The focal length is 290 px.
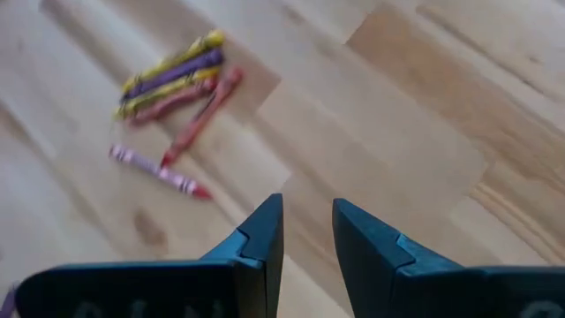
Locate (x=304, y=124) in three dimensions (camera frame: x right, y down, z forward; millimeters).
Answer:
(11, -24, 197)

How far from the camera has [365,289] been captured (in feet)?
0.24

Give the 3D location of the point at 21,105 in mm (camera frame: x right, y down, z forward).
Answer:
(-242, -49, 258)

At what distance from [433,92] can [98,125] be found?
256 mm

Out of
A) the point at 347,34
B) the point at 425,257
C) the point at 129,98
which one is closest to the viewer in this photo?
the point at 425,257

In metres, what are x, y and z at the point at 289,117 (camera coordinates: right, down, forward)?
(0.001, -0.030, 0.200)

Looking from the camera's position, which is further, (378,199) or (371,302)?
(378,199)

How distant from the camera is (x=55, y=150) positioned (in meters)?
0.25

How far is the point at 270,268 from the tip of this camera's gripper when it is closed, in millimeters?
44

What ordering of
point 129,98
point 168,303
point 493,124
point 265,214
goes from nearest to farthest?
point 168,303 < point 265,214 < point 493,124 < point 129,98

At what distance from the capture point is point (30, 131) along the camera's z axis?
25.4 cm

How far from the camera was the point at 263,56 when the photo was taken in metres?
0.21

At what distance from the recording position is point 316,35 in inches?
7.82

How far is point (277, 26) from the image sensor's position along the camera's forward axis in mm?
206

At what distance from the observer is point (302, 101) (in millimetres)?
198

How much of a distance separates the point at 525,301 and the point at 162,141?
0.23m

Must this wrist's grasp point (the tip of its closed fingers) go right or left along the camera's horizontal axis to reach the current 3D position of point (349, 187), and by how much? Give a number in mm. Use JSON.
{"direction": "right", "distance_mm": 30}

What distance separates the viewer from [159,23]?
229 mm

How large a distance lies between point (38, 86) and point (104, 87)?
0.07m

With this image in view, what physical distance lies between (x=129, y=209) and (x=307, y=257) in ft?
0.48

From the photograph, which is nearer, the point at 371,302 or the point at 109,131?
the point at 371,302

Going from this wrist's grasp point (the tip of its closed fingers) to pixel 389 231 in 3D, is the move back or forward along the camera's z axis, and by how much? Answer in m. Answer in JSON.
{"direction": "back", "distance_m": 0.033}

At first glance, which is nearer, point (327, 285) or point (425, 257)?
point (425, 257)

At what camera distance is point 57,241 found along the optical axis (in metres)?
0.24

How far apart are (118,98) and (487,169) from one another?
0.27 meters

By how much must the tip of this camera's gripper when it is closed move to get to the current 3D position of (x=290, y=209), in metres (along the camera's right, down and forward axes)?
(-0.008, 0.016, 0.087)

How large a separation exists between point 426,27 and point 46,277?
21.4 centimetres
